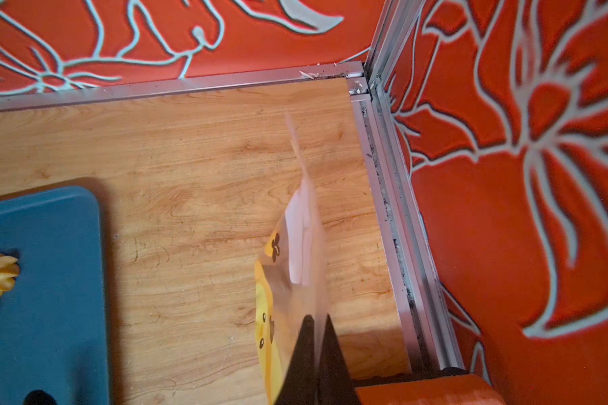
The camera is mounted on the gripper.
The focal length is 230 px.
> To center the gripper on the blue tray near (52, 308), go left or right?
The answer is left.
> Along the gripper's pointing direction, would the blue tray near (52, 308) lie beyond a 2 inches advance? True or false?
True.
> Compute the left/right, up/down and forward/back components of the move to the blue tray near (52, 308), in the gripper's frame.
You'd move 11.0 inches to the left, 4.6 inches down and 3.9 inches forward.
